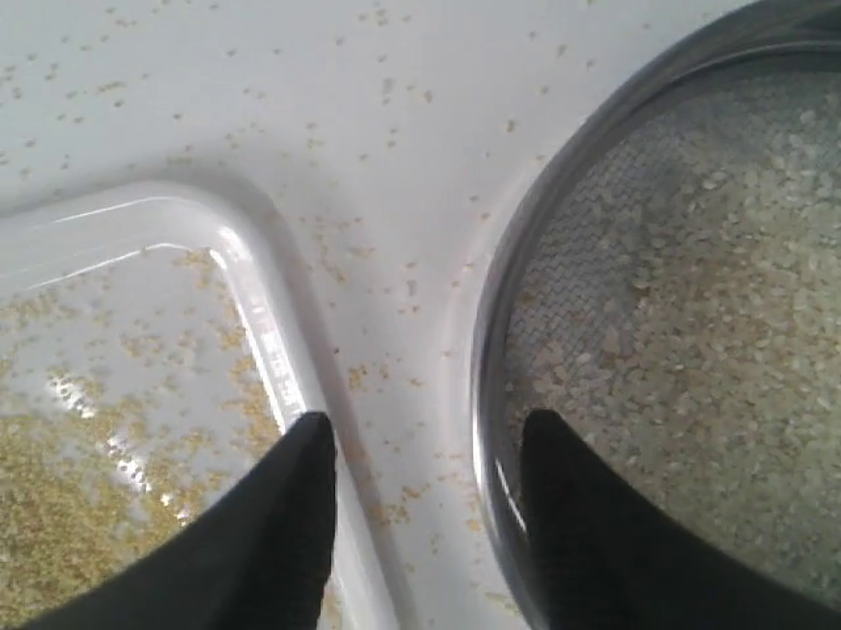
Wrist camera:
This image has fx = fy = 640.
Find the displacement vector from the gripper fingertips to the sieve, in metres, with components along the camera axes, x forward, y left, z up.
=> (0.075, -0.071, 0.028)
